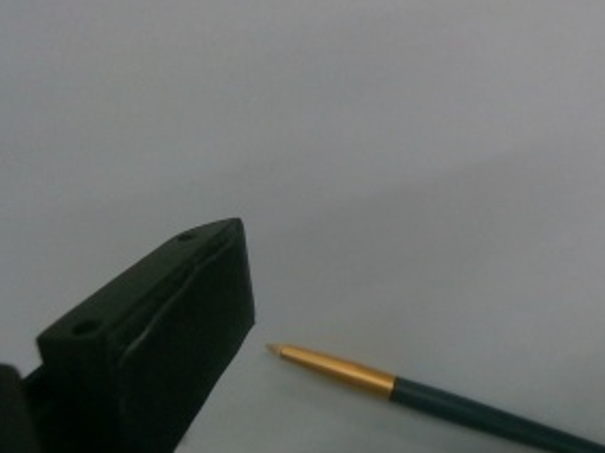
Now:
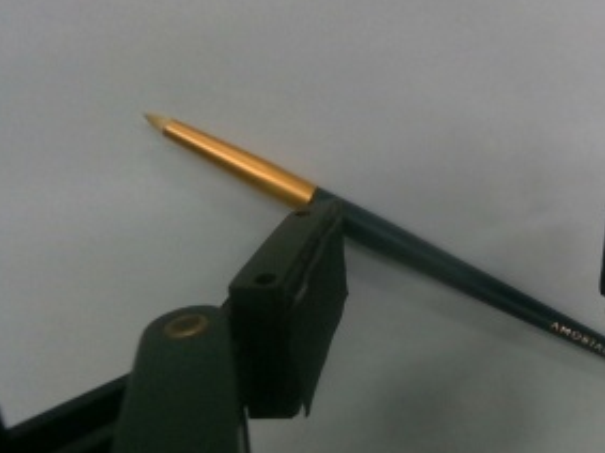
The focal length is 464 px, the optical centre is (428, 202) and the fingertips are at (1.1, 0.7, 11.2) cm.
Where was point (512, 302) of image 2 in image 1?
[572, 447]
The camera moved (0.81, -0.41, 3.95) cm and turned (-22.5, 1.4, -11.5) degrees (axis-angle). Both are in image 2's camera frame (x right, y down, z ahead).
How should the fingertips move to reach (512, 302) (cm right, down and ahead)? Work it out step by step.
Same point in image 1: (572, 447)
Lens distortion: small
Without the rotation = (572, 447) rotated by (22.5, -1.4, 11.5) degrees = (515, 264)
Parallax in y = 264 - 302 = -38 px
Pixels from centre = 264 - 202 = 62 px
Depth = (focal length × move down - pixels from centre × move ahead) / parallax = (464 × (-0.41) - 62 × 3.95) / (-38) = (-190.24 - 244.9) / (-38) = -435.14 / (-38) = 11.5 cm
Right of the camera = (x - centre x) × depth / focal length = (512 - 428) × 11.5 / 464 = 2.1 cm
Down from the camera = (y - centre y) × depth / focal length = (302 - 202) × 11.5 / 464 = 2.5 cm
From the fingertips = (right, down, depth) - fingertips = (2.1, 2.5, 11.5) - (1.1, 0.7, 11.2) = (1.0, 1.8, 0.3) cm
Between the fingers? maybe
